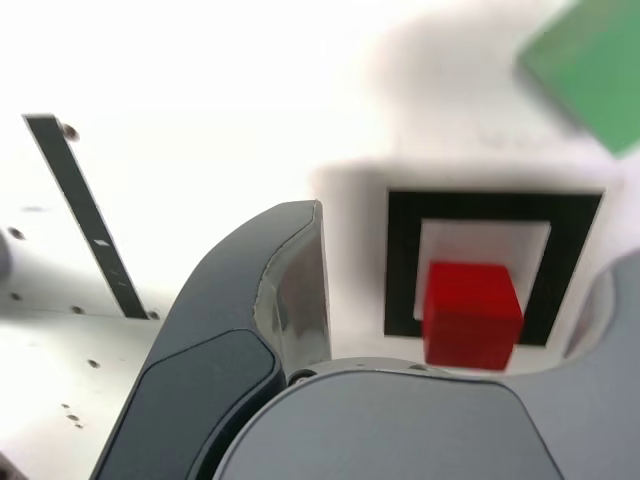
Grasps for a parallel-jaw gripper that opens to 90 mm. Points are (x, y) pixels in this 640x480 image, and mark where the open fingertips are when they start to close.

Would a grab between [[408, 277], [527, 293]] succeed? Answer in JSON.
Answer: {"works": true}

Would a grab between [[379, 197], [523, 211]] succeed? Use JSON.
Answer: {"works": false, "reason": "misses"}

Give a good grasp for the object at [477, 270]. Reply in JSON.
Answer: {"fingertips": [[404, 294], [523, 305]]}

